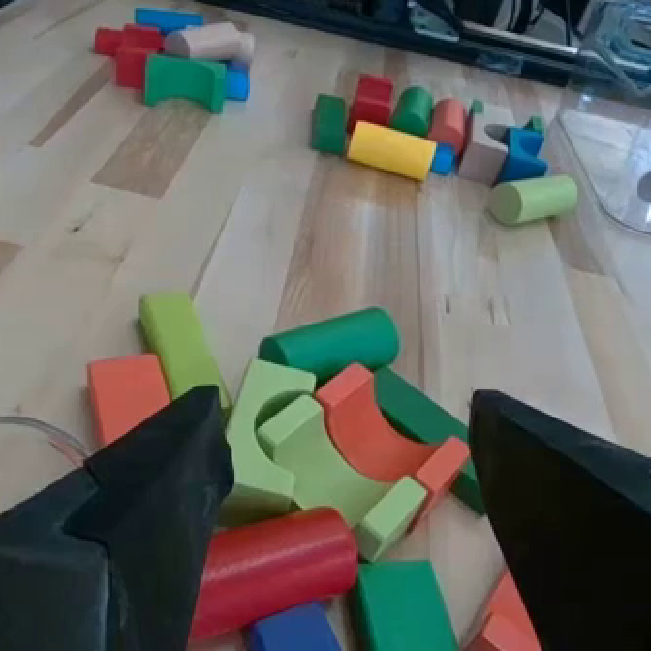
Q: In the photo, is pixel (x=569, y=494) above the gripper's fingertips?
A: No.
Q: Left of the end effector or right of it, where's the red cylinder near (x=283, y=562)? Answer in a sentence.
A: To center on the red cylinder near (x=283, y=562), the arm must translate left.
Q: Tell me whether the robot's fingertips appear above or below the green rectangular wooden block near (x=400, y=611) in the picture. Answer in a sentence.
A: The robot's fingertips appear above the green rectangular wooden block near (x=400, y=611) in the picture.
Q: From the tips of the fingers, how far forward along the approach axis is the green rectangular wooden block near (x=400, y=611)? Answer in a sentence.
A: Looking down the gripper's axis, the fingertips are behind the green rectangular wooden block near (x=400, y=611) by 6cm.
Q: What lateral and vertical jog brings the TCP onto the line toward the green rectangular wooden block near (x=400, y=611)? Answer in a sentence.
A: The end effector points straight at the green rectangular wooden block near (x=400, y=611) after shifting 2cm to the right and 11cm down.
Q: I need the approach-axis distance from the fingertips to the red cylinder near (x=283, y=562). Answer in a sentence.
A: The along-axis distance from the fingertips to the red cylinder near (x=283, y=562) works out to 6cm.
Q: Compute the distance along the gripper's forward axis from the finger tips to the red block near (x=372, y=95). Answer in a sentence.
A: Looking down the gripper's axis, the fingertips are behind the red block near (x=372, y=95) by 41cm.
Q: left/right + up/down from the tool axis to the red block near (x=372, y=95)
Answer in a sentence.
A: Lining up the fingers on the red block near (x=372, y=95) means moving them 5cm to the right and 4cm up.
